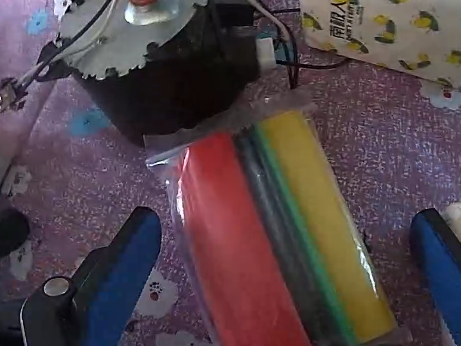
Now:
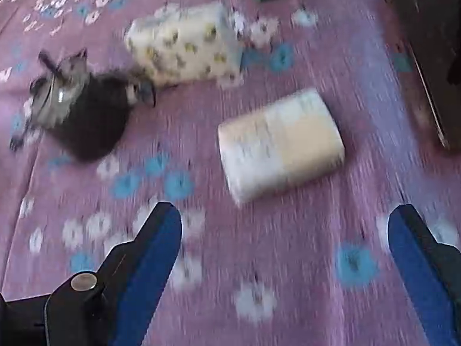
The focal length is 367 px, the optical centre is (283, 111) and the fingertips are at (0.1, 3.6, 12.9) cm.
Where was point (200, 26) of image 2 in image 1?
out of view
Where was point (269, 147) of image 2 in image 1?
out of view
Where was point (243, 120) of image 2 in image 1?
out of view
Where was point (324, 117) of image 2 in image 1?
out of view
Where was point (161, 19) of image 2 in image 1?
out of view
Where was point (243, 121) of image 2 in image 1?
out of view
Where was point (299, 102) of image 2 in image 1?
out of view
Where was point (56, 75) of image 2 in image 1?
out of view
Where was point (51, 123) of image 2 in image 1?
[97, 66]
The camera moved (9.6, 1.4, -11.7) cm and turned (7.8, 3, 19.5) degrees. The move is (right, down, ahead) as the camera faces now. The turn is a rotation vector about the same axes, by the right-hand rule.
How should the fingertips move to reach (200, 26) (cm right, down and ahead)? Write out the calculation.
Match in image 1: out of view, so can't triangulate
Depth by eye ≈ 23.0 cm
Right of the camera ≈ -5.4 cm
Down from the camera ≈ -5.6 cm
From the fingertips = (right, down, depth) − fingertips = (-5.4, -5.6, 23.0) − (0.1, 3.6, 12.9) = (-5.5, -9.2, 10.1) cm
Between the fingers? no
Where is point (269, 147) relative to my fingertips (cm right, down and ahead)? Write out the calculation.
Match in image 1: out of view, so can't triangulate
Depth by eye ≈ 20.0 cm
Right of the camera = (x − centre x) × depth / focal length = (269 − 283) × 20.0 / 367 = -0.8 cm
Down from the camera = (y − centre y) × depth / focal length = (147 − 111) × 20.0 / 367 = 2.0 cm
From the fingertips = (right, down, depth) − fingertips = (-0.8, 2.0, 20.0) − (0.1, 3.6, 12.9) = (-0.9, -1.6, 7.1) cm
Between the fingers? no
